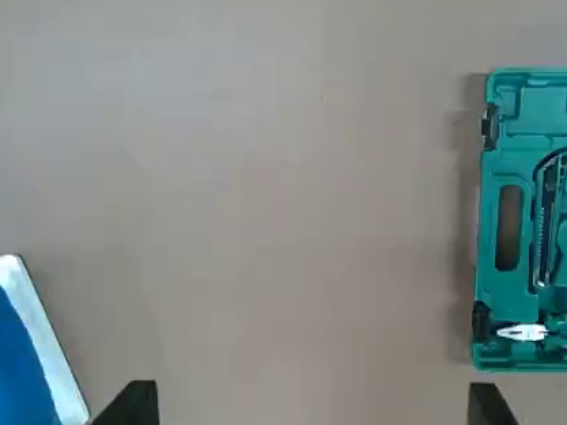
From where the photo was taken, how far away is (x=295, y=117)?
0.615 meters

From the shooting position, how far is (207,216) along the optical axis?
651 millimetres

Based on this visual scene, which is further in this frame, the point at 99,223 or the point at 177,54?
the point at 99,223

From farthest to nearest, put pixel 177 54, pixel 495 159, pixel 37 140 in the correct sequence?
pixel 37 140 > pixel 177 54 > pixel 495 159

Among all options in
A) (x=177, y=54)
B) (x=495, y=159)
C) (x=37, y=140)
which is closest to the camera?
(x=495, y=159)

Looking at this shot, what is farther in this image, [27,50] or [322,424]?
[322,424]

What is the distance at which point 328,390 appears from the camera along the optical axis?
674 millimetres

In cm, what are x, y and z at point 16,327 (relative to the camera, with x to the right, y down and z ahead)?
(-32.0, 14.0, 67.3)

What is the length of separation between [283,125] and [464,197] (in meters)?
0.229

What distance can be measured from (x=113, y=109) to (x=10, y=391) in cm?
34.2

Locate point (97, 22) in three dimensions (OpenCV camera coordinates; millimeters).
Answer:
(-209, -215, 625)

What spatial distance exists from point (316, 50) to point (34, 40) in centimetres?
32.2

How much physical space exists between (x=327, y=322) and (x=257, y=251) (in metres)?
0.124

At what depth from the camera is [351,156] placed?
0.615 metres

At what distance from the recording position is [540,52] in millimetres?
565

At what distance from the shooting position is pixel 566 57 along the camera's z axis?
562 millimetres

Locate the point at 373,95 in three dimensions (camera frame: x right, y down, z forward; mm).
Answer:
(103, -134, 599)

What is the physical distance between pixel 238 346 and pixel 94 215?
0.787ft

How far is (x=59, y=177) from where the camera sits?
26.22 inches

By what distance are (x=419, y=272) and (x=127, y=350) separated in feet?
1.264

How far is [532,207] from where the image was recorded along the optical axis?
572 mm

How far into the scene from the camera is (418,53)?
22.97 inches
